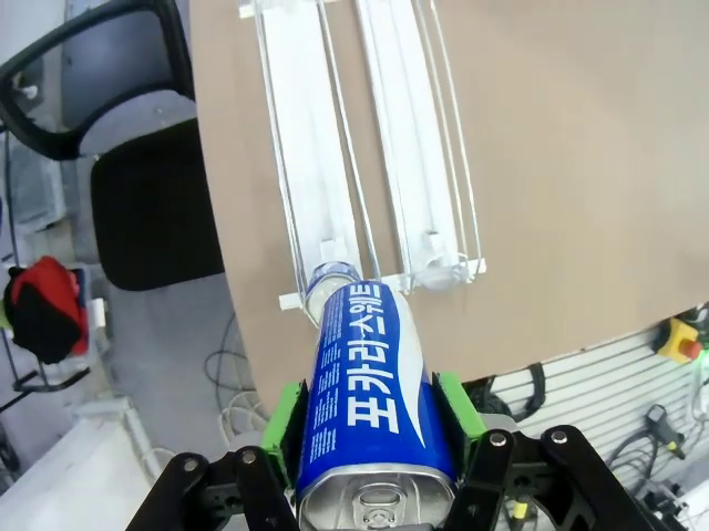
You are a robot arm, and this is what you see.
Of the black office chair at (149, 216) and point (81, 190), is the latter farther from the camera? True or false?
True
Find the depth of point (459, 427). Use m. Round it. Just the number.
0.11
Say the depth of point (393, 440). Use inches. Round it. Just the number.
4
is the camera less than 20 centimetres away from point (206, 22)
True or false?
False
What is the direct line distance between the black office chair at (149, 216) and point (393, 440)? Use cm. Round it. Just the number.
98
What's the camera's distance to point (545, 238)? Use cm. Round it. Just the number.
48
